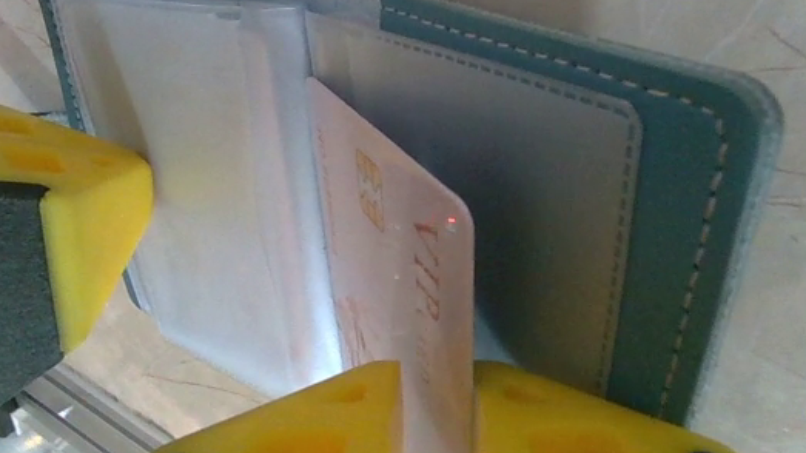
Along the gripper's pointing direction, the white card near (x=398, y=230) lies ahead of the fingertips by 0.008 m.
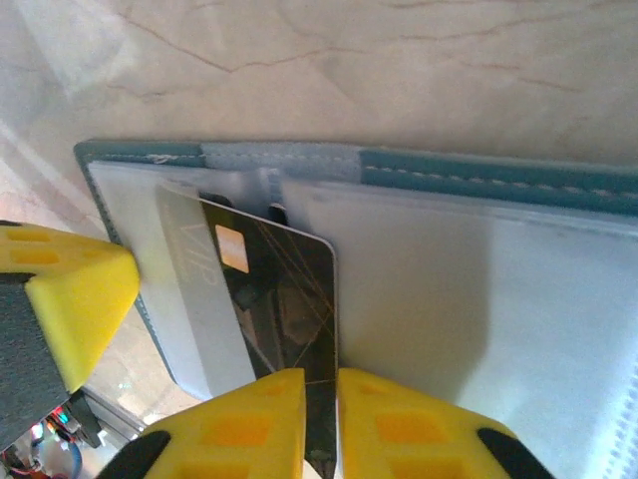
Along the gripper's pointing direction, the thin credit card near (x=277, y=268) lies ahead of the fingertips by 0.007 m.
